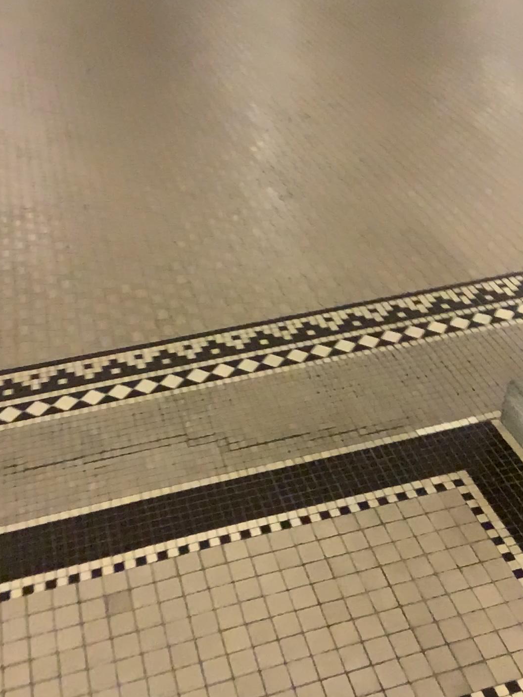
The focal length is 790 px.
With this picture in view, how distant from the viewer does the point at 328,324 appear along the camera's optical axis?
2.00 metres

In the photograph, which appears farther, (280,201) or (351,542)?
(280,201)

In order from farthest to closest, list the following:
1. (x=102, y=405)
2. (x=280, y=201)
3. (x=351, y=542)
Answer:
(x=280, y=201), (x=102, y=405), (x=351, y=542)

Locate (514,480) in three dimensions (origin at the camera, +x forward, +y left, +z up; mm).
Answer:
(1565, -505, -263)

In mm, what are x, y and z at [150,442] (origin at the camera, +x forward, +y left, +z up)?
(1703, 238, -204)

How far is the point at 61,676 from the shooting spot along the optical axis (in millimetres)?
1264

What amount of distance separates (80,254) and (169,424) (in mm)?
847

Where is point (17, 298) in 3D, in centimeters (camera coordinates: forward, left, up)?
(220, 68, 14)

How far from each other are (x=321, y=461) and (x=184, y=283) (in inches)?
30.8

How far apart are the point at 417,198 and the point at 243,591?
1.60 metres

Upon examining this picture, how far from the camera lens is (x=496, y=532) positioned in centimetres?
145

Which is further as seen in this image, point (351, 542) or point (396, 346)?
point (396, 346)

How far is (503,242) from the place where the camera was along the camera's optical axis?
2364 millimetres

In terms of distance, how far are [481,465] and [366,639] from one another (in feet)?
1.59

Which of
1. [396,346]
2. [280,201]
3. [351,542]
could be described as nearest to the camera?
[351,542]

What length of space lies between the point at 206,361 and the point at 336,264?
56 cm

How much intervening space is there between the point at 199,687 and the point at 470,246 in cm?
156

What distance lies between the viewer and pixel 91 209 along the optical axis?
2.60m

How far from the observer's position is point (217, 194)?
8.63 feet

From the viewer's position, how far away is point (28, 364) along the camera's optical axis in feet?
6.32

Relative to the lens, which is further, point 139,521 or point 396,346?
point 396,346

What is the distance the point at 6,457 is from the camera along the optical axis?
5.53 ft

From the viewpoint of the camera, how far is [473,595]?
4.41 feet
